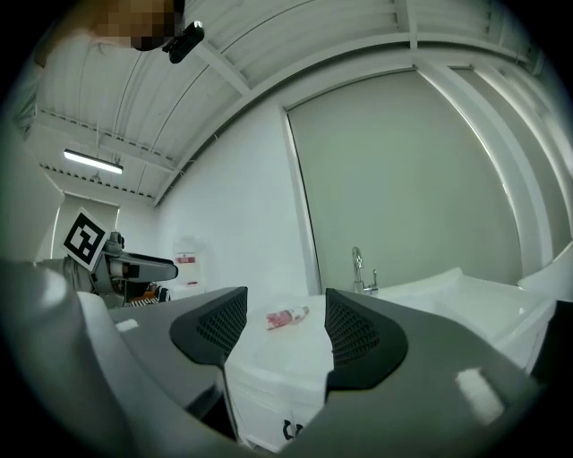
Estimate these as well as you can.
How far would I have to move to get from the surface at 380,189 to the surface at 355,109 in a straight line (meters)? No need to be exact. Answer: 0.74
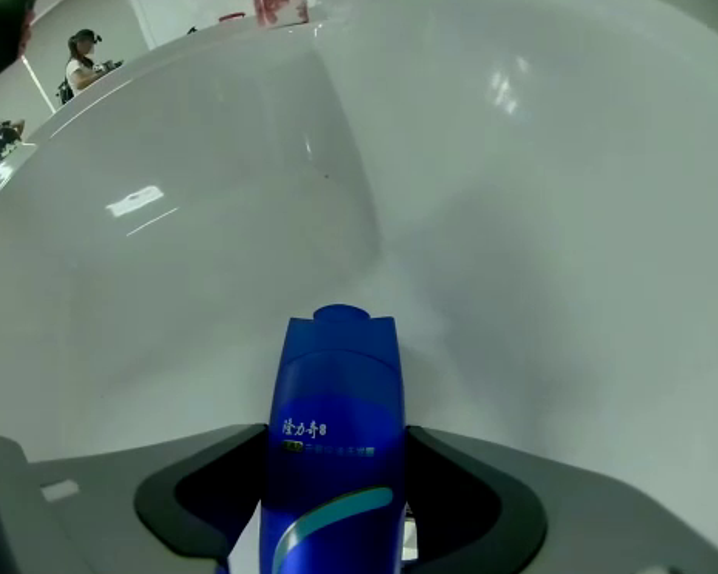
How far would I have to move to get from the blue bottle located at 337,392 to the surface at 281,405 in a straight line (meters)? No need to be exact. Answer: 0.02
